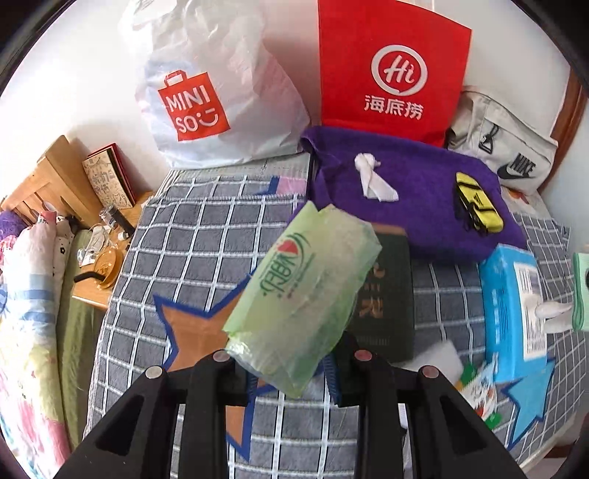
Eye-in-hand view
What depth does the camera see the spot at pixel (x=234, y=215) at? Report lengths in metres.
0.288 metres.

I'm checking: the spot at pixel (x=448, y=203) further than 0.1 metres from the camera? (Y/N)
Y.

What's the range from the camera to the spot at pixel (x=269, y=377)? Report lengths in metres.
0.065 metres.

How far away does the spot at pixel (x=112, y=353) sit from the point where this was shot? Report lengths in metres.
0.192 metres.

